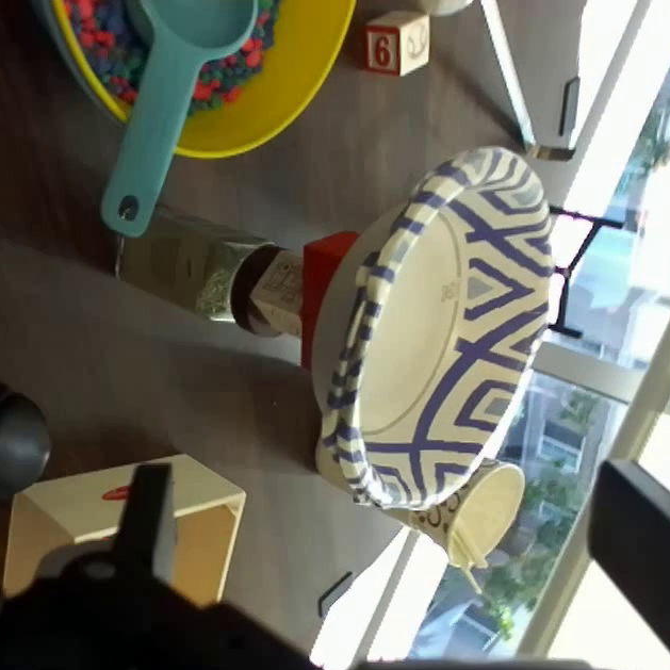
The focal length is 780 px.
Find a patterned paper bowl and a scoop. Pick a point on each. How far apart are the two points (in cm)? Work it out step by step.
Patterned paper bowl: pixel (437, 294), depth ≈ 35.8 cm
Scoop: pixel (196, 30), depth ≈ 34.6 cm
Gap across the image ≈ 15.9 cm
Depth gap = 35.8 − 34.6 = 1.2 cm
Distance = √(gap across the image² + depth gap²) = √(15.9² + 1.2²) = 15.9 cm
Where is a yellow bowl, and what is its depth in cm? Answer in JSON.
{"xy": [224, 131], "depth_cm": 37.8}
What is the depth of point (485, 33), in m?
0.604
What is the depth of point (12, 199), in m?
0.379
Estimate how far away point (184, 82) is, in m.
0.330
